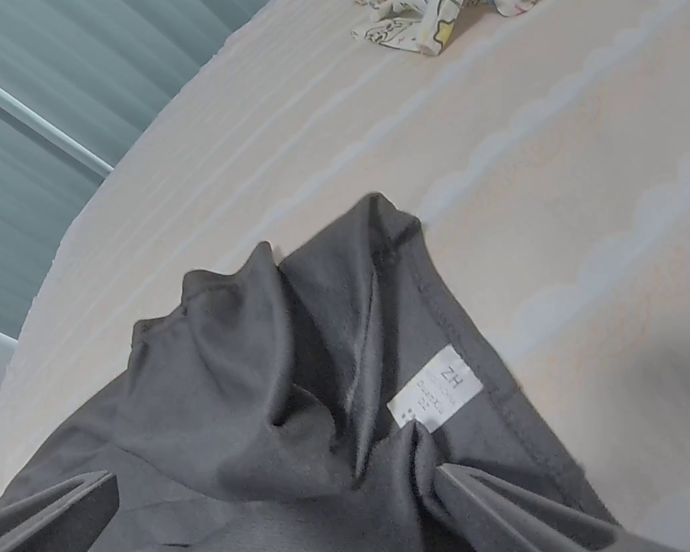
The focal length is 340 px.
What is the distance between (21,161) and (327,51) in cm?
171.4

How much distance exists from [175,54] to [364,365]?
1.593 metres

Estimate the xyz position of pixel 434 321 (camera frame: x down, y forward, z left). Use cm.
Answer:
(1.7, 13.1, -3.4)

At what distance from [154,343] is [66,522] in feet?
0.539

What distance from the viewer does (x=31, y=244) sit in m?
1.412

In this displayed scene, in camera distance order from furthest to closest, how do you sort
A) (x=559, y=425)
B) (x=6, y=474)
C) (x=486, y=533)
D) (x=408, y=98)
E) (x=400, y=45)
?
(x=6, y=474) → (x=400, y=45) → (x=408, y=98) → (x=559, y=425) → (x=486, y=533)

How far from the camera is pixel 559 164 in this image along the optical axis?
13.8cm

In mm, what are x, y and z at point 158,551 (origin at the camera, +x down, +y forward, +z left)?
(141, 126, 89)

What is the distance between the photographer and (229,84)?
1.835ft

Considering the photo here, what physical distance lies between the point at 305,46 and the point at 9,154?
5.488ft

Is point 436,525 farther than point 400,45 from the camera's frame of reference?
No

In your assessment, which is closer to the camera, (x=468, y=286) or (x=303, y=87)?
(x=468, y=286)

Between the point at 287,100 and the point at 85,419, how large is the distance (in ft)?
1.214

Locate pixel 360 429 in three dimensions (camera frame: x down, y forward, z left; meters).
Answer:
(0.053, 0.114, -0.007)

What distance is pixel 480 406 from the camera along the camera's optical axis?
106 millimetres

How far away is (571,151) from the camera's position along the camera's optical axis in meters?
0.138

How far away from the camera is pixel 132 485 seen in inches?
6.10

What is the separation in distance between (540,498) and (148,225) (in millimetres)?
470

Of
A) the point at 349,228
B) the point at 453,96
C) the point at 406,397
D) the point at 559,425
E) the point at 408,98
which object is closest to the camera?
the point at 559,425

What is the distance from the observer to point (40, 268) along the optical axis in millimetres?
1522

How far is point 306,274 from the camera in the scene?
16.8cm

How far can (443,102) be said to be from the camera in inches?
7.85

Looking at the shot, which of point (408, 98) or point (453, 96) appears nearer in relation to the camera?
point (453, 96)
